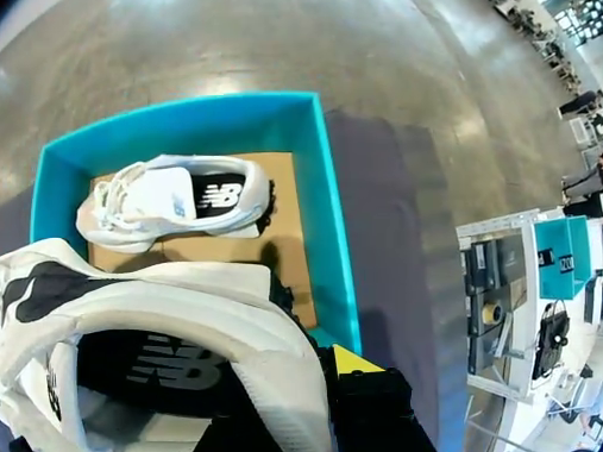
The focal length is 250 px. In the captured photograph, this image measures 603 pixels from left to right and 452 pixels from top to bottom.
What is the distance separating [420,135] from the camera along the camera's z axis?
47.4 centimetres

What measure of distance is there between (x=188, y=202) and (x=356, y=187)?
269 millimetres

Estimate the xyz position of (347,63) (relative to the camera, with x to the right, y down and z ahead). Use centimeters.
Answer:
(30.1, -115.5, 147.7)

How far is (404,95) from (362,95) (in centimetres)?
38.8

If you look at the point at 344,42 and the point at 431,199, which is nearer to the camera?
the point at 431,199

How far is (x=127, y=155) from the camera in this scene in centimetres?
28.7

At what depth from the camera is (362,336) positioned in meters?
0.367

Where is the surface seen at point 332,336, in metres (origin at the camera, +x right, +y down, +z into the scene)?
(0.037, 0.135, 0.285)

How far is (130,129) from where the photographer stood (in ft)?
0.774

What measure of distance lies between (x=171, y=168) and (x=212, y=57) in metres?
1.490

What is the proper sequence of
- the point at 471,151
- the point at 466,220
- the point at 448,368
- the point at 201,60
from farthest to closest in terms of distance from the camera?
1. the point at 471,151
2. the point at 466,220
3. the point at 201,60
4. the point at 448,368

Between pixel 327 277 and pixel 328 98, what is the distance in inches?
54.52

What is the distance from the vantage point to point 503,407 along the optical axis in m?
1.284

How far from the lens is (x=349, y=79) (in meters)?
1.448

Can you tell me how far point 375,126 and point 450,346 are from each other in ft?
1.538

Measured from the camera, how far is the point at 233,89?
124.6 cm

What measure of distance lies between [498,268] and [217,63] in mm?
1860

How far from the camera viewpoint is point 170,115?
0.242 meters

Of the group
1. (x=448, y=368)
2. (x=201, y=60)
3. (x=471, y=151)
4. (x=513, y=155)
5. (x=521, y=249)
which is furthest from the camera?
(x=513, y=155)

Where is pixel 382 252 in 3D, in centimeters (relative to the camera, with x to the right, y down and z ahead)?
(13.5, 4.3, 40.1)

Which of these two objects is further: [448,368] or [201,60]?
[201,60]

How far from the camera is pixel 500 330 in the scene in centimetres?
92.7

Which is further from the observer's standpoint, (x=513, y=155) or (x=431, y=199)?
(x=513, y=155)
